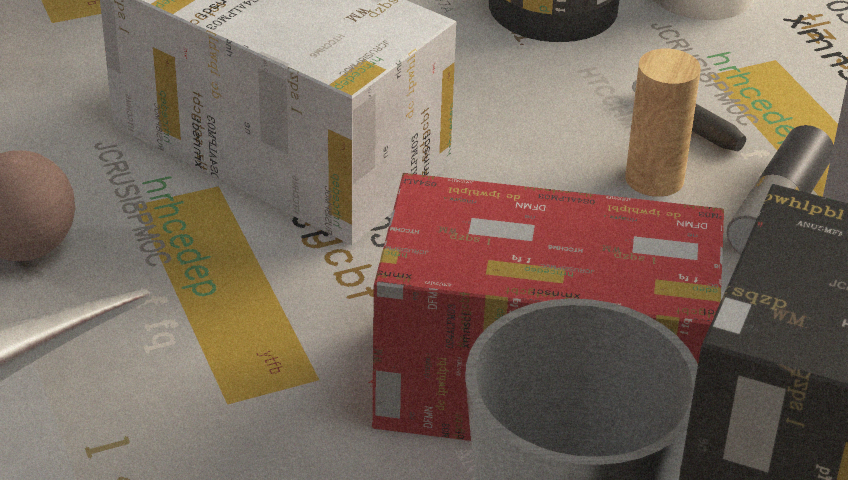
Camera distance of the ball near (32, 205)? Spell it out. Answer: sixty-nine centimetres
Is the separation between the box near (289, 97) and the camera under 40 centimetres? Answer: nope
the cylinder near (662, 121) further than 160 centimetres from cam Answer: nope
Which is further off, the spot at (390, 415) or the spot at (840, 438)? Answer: the spot at (390, 415)
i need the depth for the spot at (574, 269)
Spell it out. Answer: sixty-one centimetres
